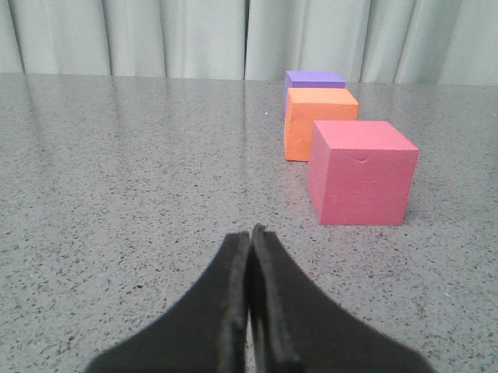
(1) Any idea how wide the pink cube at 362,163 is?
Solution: 79mm.
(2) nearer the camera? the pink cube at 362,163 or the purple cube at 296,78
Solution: The pink cube.
